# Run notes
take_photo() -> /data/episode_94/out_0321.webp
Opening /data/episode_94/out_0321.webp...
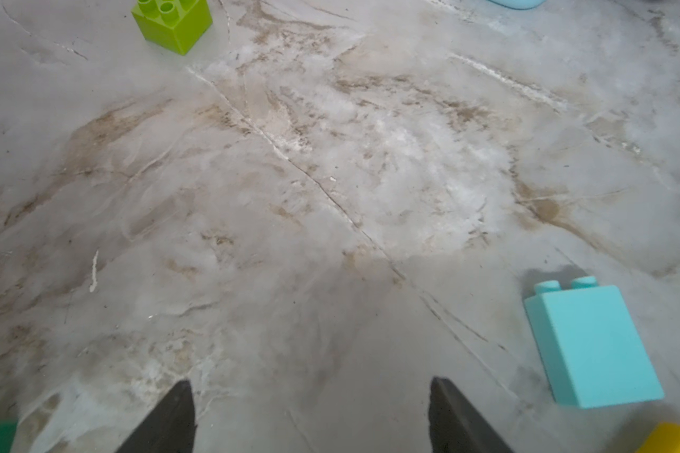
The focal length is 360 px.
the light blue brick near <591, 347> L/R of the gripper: Right
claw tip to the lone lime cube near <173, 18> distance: 19.8cm
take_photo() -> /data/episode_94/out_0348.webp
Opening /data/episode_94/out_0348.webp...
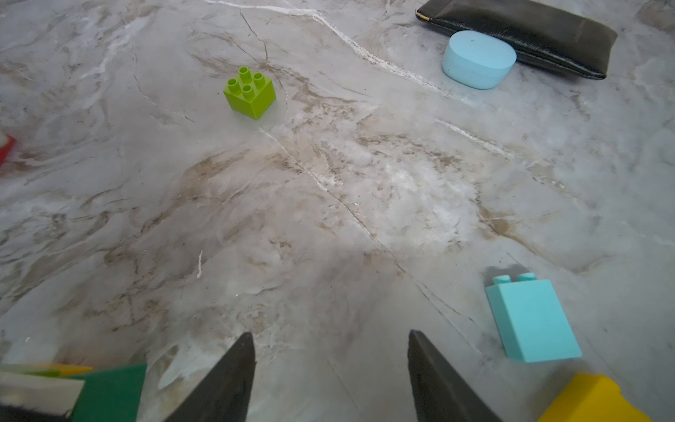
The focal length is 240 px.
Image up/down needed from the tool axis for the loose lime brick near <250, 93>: Up
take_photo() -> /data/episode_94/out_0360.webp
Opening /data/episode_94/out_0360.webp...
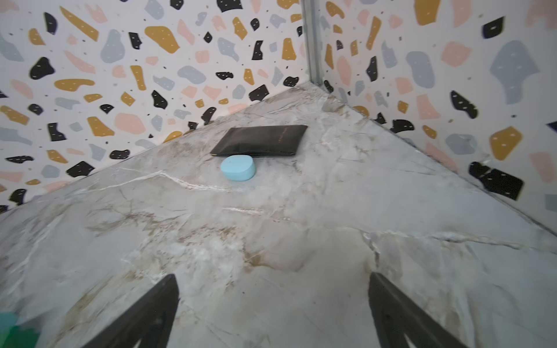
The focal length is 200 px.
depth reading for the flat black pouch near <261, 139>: 35.3cm
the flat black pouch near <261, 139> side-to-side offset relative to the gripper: 2.5cm left
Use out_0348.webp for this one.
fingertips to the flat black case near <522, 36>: 29.3cm
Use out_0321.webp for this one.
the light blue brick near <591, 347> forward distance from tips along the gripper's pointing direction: 3.5cm
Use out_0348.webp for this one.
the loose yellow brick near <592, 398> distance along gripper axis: 0.6cm
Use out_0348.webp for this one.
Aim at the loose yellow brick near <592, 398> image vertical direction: Down
